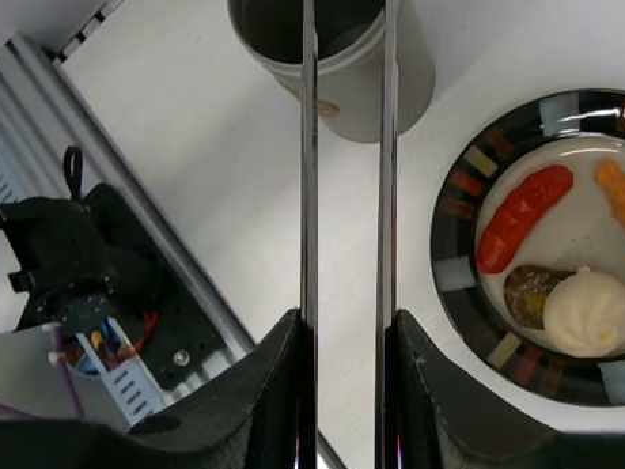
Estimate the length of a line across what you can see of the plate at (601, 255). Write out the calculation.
Actual size ~ 22.1 cm
Opposite edges: (601, 90), (601, 405)
Size in the image = 405 - 90 = 315 px
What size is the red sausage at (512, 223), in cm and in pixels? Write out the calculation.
Actual size ~ 9.1 cm
Opposite edges: (478, 265), (559, 166)
Size in the image = sqrt((559 - 478)**2 + (265 - 166)**2) = 128 px
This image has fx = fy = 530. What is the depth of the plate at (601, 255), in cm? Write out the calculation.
Distance from the camera = focal length * actual size / size in the image = 530 * 22.1 / 315 = 37.2 cm
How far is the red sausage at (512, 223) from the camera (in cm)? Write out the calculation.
Distance from the camera = focal length * actual size / size in the image = 530 * 9.1 / 128 = 37.7 cm
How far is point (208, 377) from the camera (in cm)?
46.1
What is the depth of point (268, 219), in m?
0.464
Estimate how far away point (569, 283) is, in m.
0.351
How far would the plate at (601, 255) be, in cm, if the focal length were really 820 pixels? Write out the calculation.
Distance from the camera = focal length * actual size / size in the image = 820 * 22.1 / 315 = 57.5 cm
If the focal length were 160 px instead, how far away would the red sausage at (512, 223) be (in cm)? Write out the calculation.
Distance from the camera = focal length * actual size / size in the image = 160 * 9.1 / 128 = 11.4 cm
